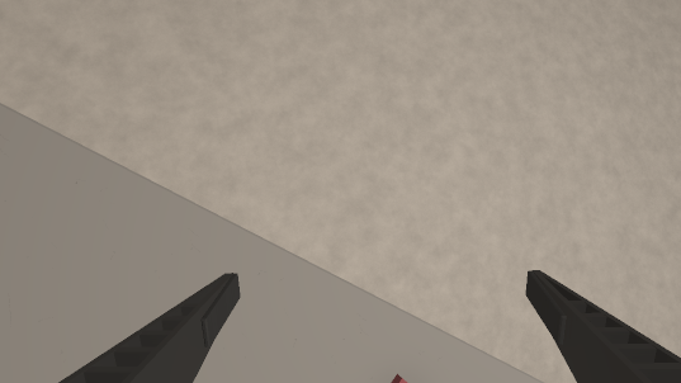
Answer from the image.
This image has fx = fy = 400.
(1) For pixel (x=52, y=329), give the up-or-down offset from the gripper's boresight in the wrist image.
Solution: 14.8 centimetres down.
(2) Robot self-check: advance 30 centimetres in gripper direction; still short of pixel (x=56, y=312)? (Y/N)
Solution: N.
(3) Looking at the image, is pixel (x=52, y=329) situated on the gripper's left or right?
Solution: Left.
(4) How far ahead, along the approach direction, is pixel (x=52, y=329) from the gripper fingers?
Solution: 17.6 centimetres.
